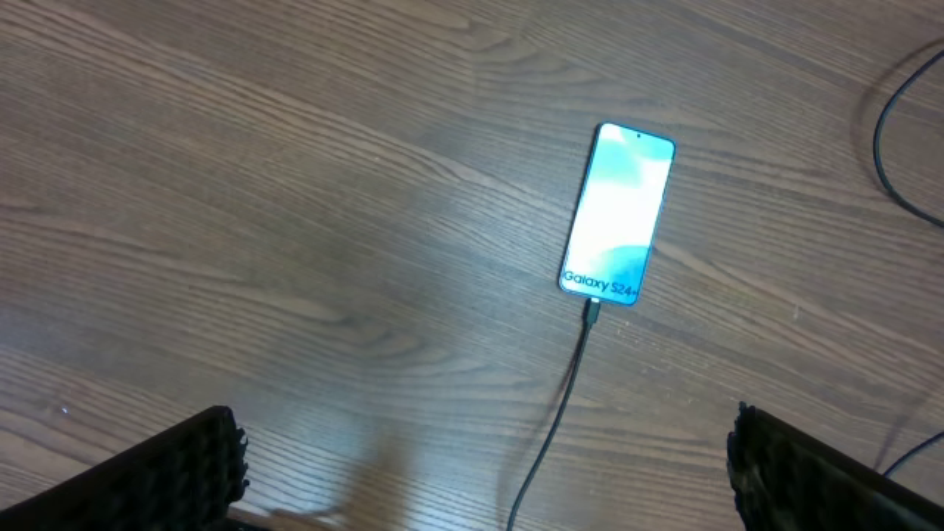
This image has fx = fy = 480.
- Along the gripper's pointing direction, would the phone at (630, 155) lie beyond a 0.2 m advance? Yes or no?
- Yes.
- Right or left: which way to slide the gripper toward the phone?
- I'd say right.
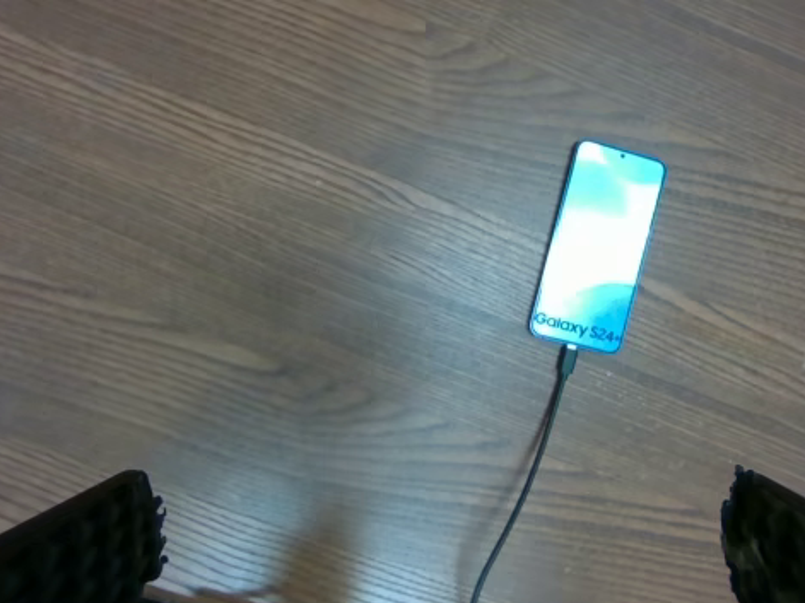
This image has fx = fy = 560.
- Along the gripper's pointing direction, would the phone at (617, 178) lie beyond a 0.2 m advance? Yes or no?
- Yes.
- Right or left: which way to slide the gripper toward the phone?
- I'd say right.
